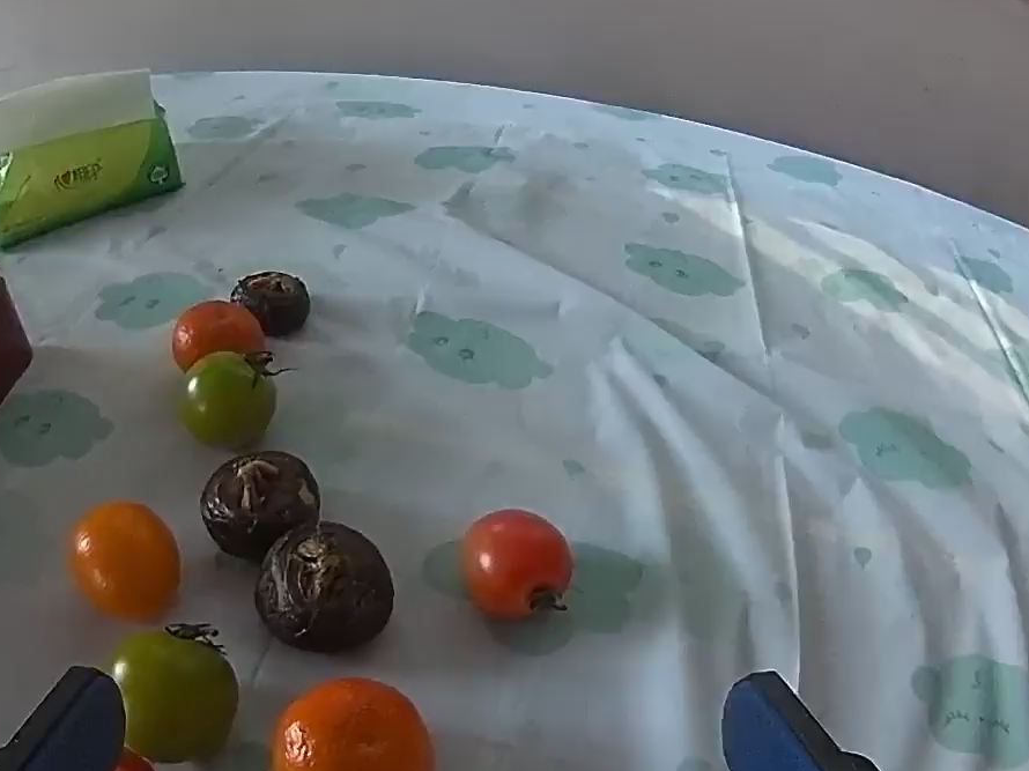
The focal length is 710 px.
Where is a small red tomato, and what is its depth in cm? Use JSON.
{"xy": [517, 562], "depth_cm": 20.0}
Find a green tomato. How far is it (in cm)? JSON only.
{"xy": [228, 406], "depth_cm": 24.6}
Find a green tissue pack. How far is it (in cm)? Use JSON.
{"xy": [86, 145], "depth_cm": 37.3}
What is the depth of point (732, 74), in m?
0.644
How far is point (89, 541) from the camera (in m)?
0.200
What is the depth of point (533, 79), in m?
0.728
